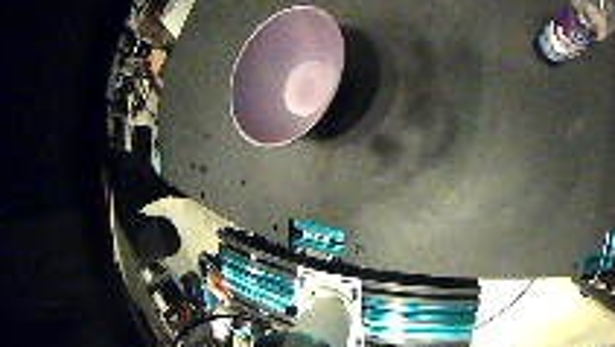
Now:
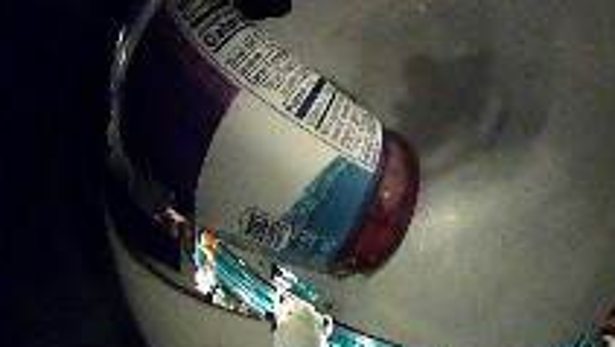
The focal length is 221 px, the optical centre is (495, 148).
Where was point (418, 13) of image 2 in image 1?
out of view
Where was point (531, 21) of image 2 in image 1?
out of view
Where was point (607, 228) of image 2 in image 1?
[602, 119]
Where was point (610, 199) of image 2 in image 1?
[597, 94]
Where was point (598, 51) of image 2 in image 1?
out of view
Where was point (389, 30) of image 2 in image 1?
out of view
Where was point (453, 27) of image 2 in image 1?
out of view
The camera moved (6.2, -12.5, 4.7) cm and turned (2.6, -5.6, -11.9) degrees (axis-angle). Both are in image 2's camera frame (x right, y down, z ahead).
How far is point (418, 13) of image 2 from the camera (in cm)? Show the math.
In image 1: out of view, so can't triangulate
Estimated depth ≈ 28.6 cm
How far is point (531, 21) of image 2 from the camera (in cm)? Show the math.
In image 1: out of view, so can't triangulate
Estimated depth ≈ 32.4 cm
